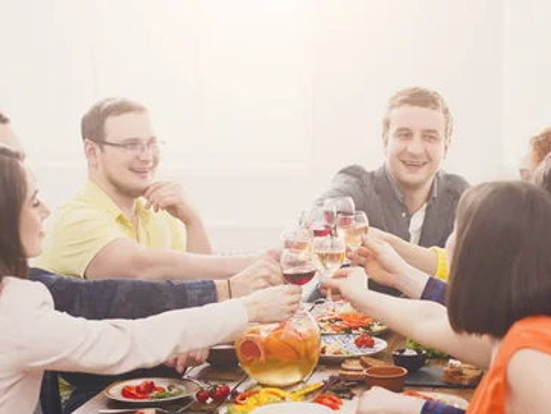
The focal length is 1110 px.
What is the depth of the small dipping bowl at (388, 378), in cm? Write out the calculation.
Edge pixels: (364, 373), (405, 380)
Physical span ≈ 8.9 cm
Apparent span = √((405 - 364)² + (380 - 373)²) = 42 px
Depth = focal length · physical span / apparent span = 1110 · 8.9 / 42 = 235.2 cm
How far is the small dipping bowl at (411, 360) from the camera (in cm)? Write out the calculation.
Edge pixels: (392, 359), (426, 359)
Physical span ≈ 8.0 cm
Apparent span = 426 - 392 = 34 px
Depth = focal length · physical span / apparent span = 1110 · 8.0 / 34 = 261.2 cm
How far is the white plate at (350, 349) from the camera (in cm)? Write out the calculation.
Edge pixels: (320, 347), (387, 345)
Physical span ≈ 17.1 cm
Apparent span = √((387 - 320)² + (347 - 345)²) = 67 px
Depth = focal length · physical span / apparent span = 1110 · 17.1 / 67 = 283.3 cm
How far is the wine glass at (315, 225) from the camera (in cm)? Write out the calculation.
Edge pixels: (301, 222), (332, 222)
Physical span ≈ 8.0 cm
Apparent span = 332 - 301 = 31 px
Depth = focal length · physical span / apparent span = 1110 · 8.0 / 31 = 286.5 cm
